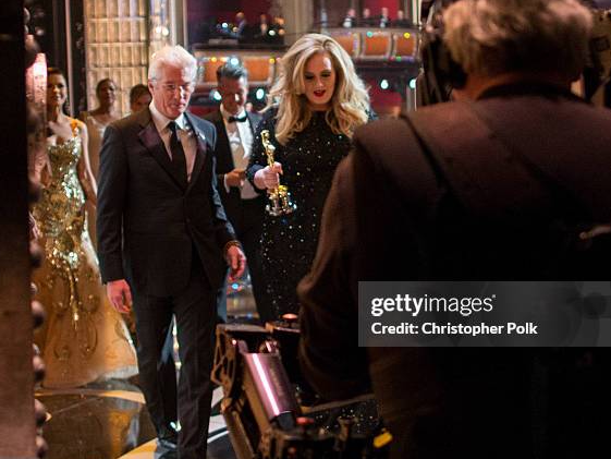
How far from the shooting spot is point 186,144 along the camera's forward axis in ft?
14.4

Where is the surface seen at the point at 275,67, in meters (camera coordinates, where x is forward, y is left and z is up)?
(10.61, 0.28, 1.50)

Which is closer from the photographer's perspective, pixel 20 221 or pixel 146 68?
pixel 20 221

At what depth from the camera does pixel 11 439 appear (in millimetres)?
1674

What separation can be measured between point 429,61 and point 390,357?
46 cm

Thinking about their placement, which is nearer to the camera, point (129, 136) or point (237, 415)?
point (237, 415)

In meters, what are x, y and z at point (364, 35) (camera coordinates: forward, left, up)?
(11.15, -0.57, 1.88)

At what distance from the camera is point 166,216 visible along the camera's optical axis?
14.0 feet

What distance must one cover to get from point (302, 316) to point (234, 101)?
4.52 meters

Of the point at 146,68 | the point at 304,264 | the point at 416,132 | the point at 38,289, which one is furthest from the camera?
the point at 146,68

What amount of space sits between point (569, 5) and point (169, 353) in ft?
10.4

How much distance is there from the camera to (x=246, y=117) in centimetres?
617

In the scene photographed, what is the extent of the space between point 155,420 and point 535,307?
3286mm

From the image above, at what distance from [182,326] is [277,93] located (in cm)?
96

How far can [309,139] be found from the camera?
4254 mm

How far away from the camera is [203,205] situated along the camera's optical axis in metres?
4.31

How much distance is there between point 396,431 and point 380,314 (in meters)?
0.18

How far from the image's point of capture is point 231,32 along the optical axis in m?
11.2

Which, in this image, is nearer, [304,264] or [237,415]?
[237,415]

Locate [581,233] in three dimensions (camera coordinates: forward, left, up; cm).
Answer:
(154, -37, -1)

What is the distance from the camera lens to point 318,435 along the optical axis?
1.60 meters

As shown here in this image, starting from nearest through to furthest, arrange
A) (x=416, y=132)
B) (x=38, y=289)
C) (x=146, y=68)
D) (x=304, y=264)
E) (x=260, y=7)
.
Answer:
(x=416, y=132) → (x=304, y=264) → (x=38, y=289) → (x=146, y=68) → (x=260, y=7)

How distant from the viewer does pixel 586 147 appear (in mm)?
1590
